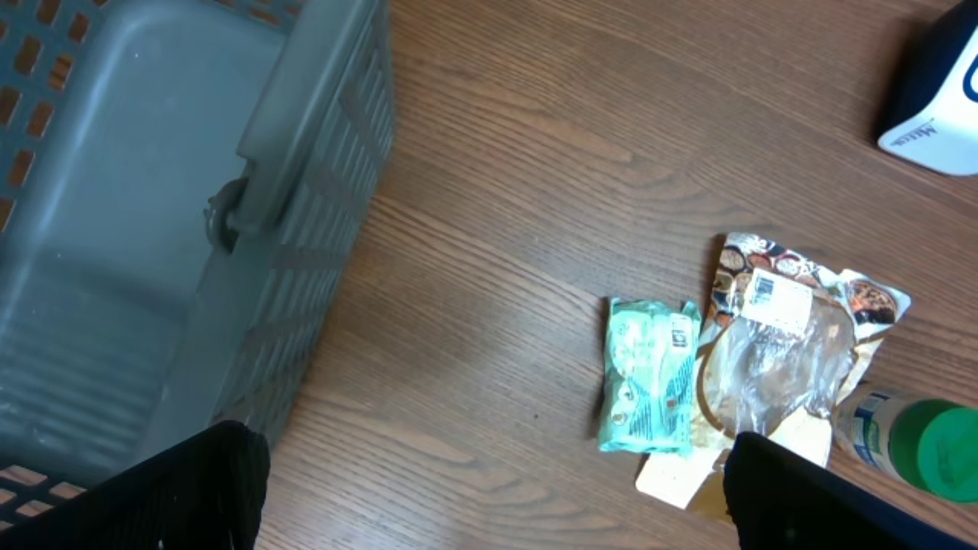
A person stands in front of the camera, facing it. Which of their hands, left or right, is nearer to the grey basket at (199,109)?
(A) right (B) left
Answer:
A
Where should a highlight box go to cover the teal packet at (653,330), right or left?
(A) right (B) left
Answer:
A
